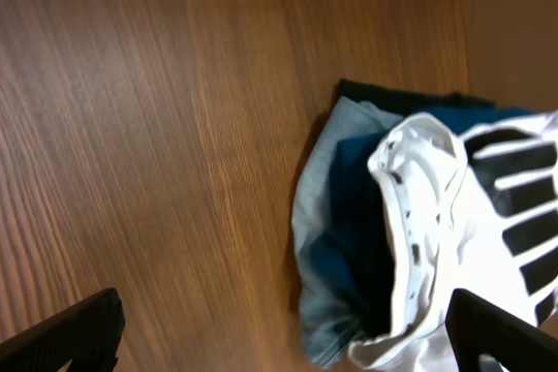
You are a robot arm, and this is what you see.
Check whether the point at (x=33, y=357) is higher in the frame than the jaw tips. No
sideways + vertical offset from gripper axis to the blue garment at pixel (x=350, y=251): Right by 52 mm and down by 95 mm
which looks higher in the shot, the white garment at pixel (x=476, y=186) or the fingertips The white garment at pixel (x=476, y=186)
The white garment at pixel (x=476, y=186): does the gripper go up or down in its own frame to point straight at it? Down
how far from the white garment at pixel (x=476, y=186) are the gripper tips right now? Roughly 195 mm
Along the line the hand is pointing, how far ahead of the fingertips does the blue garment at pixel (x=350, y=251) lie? Roughly 151 mm
